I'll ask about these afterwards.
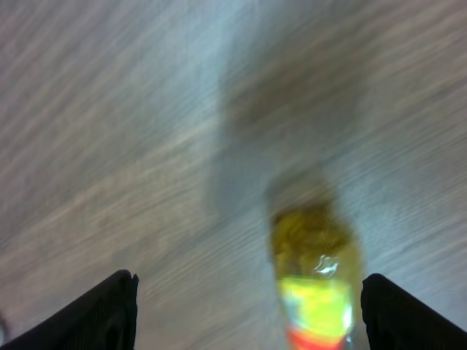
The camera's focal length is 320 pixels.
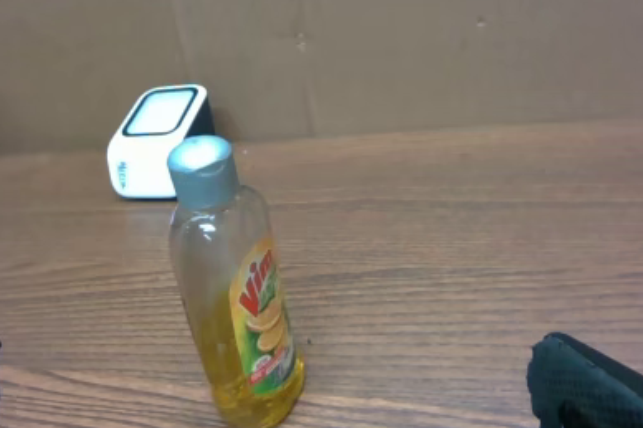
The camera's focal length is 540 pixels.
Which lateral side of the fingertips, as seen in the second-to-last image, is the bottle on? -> right
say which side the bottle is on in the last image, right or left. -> left
